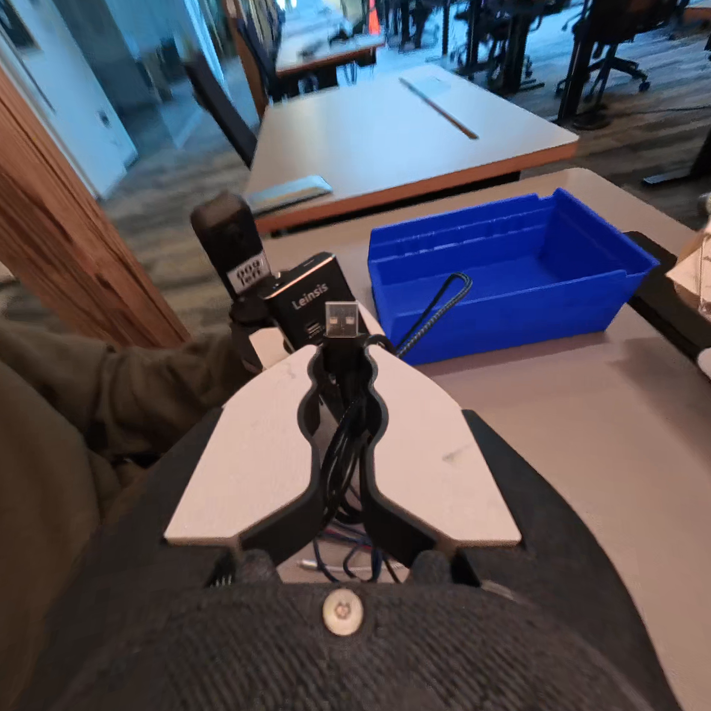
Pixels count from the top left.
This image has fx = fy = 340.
<question>From the camera, how far is pixel column 602, row 346 in centimetres?</question>
<answer>44</answer>
<question>Depth ordering question: pixel column 616, row 33 in front of pixel column 42, row 4 relative to the camera? Yes or no?</question>
<answer>yes</answer>
<question>Where along the depth axis is pixel column 696, row 494, counting from the camera in centimetres?</question>
<answer>31</answer>
<question>Say the depth of pixel column 317, row 238. (in centimetres)</question>
<answer>76</answer>
<question>How far is it from pixel column 602, row 346 over to pixel column 317, row 238 in centimetres?</question>
<answer>56</answer>
<question>I want to know how far pixel column 518, row 406 is from the camera. (in centimetres)</question>
<answer>40</answer>
